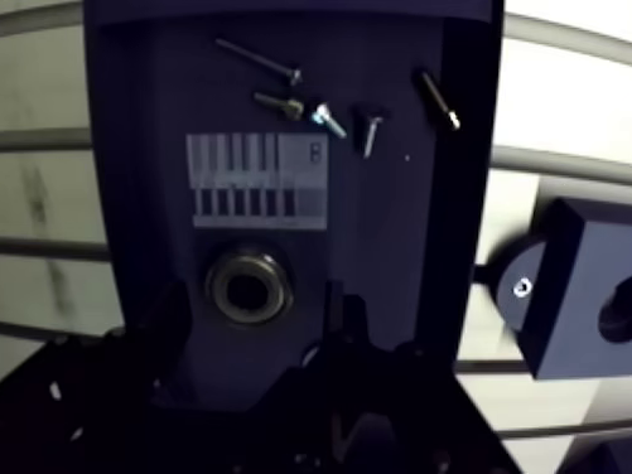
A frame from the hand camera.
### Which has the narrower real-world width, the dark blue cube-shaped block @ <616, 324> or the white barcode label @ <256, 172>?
The white barcode label

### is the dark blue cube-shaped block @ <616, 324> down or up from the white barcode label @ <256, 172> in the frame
Down

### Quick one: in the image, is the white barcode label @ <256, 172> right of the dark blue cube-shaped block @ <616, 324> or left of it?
Left

